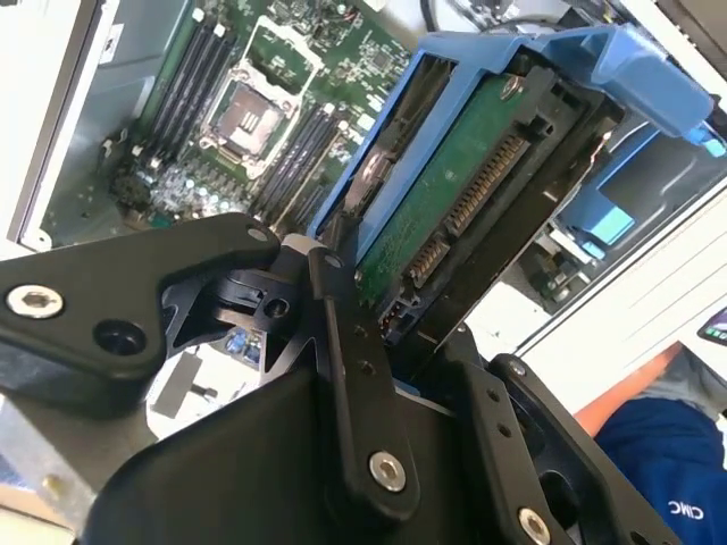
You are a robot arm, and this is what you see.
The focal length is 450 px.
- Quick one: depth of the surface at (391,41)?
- approximately 415 millimetres
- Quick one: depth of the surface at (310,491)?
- approximately 66 millimetres
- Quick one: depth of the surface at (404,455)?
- approximately 70 millimetres
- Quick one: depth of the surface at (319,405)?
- approximately 79 millimetres
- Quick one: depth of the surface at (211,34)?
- approximately 410 millimetres
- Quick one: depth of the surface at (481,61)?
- approximately 112 millimetres
